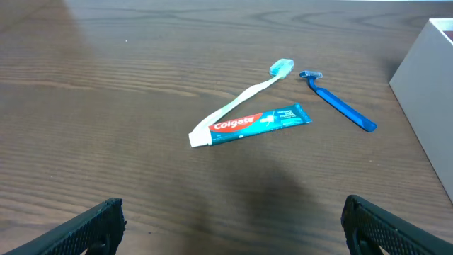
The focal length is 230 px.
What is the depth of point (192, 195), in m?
0.227
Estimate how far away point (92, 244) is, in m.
0.081
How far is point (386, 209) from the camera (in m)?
0.212
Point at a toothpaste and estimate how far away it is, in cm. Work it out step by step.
Location: (285, 117)
Endpoints: (190, 139), (305, 112)
Apparent span = √((305 - 190)² + (139 - 112)²) = 118 px
Physical span ≈ 14.3 cm
Distance from the camera = focal length · physical span / apparent span = 230 · 14.3 / 118 = 27.9 cm
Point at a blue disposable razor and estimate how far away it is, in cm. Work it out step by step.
Location: (312, 75)
Endpoints: (305, 70), (370, 131)
Apparent span = √((370 - 305)² + (131 - 70)²) = 89 px
Physical span ≈ 11.6 cm
Distance from the camera = focal length · physical span / apparent span = 230 · 11.6 / 89 = 30.0 cm
